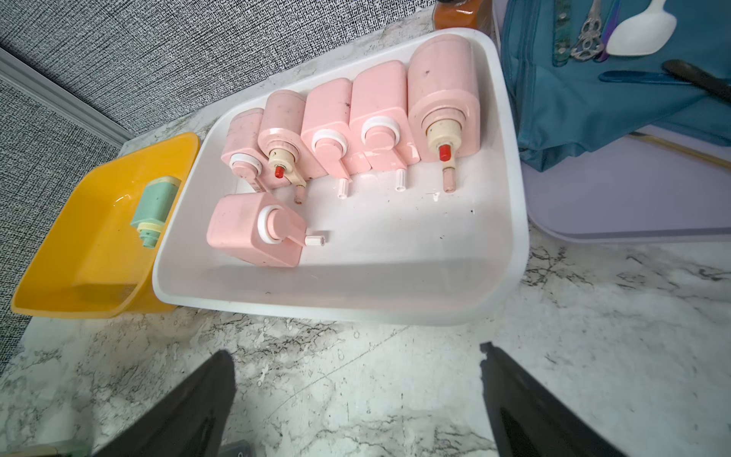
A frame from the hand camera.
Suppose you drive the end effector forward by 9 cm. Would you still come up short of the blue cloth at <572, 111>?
Yes.

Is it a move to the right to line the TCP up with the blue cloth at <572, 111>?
Yes.

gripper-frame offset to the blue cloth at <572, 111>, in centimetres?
Right 16.8 cm, then up 7.0 cm, then forward 15.3 cm.

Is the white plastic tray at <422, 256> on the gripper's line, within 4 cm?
No.

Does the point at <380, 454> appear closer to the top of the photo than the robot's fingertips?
No.

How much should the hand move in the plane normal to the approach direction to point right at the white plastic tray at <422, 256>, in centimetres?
Right 6.0 cm, then down 4.5 cm.

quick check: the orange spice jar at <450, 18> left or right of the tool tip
Right.

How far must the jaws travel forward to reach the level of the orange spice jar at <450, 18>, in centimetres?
22.5 cm.

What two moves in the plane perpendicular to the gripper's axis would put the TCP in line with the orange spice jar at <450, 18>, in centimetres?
Right 8.4 cm, then up 13.9 cm.

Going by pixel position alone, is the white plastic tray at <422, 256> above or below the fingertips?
Above.

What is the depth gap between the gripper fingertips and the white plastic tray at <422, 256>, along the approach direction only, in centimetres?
13.8 cm.

